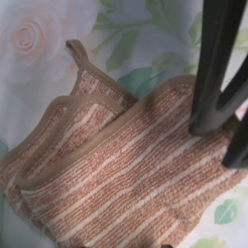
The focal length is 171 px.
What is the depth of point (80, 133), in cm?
13.1
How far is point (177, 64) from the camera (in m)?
0.148
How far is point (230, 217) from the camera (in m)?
0.123
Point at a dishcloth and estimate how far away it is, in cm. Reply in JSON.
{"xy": [124, 189], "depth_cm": 12.1}
